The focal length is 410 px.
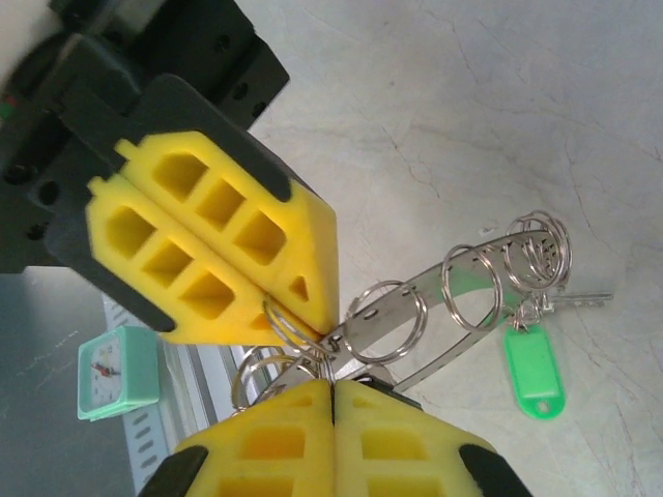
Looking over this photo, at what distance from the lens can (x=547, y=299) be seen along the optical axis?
214 mm

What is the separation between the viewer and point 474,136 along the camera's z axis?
0.860 feet

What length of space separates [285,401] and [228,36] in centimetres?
10.7

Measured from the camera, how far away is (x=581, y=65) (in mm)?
243

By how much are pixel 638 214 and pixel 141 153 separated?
235mm

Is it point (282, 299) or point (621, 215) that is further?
point (621, 215)

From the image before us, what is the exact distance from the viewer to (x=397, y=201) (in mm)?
274

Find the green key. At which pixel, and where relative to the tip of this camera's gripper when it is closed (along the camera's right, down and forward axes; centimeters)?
(530, 364), offset (10.3, 2.4, 11.4)

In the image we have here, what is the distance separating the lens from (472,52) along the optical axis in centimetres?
28.0

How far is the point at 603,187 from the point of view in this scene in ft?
0.720

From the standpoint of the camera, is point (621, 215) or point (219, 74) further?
point (621, 215)

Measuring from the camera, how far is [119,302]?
0.321 feet

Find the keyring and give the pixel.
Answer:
(456, 295)

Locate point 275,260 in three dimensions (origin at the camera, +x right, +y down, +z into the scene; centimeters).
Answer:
(-1.2, 0.2, 9.5)

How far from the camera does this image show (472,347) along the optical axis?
227 mm

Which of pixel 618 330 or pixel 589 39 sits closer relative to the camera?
pixel 618 330

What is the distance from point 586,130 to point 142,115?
24.1cm

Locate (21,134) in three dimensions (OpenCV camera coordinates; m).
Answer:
(-0.072, -0.027, 0.095)

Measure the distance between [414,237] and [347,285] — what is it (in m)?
0.054
